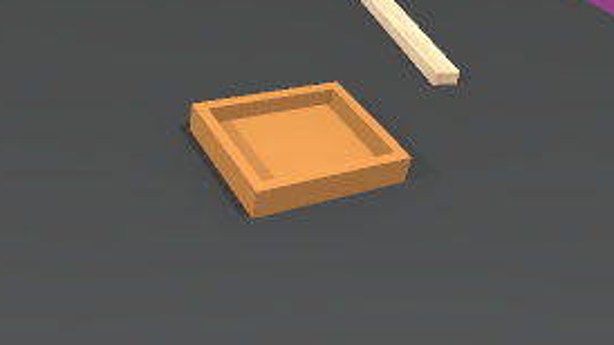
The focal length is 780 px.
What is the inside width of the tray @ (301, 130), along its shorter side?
about 5 cm
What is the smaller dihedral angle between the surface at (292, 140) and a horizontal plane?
about 0°
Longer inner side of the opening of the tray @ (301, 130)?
about 6 cm
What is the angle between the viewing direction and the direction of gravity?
about 53°
